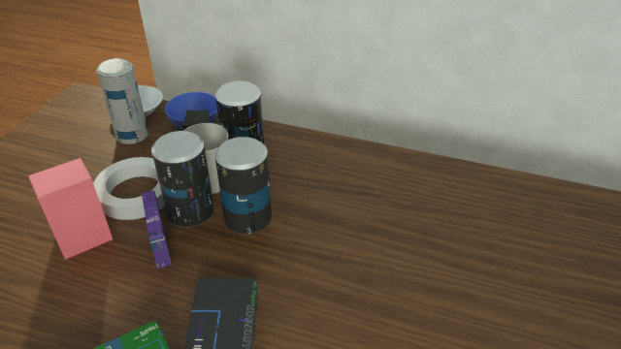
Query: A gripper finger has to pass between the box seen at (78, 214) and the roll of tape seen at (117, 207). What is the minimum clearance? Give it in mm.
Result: 9
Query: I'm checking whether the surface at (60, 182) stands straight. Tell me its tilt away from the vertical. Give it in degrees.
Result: 89
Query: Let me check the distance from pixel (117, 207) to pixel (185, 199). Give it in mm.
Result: 109
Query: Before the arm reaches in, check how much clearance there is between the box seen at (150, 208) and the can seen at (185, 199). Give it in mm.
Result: 8
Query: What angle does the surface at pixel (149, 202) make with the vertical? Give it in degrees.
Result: 90
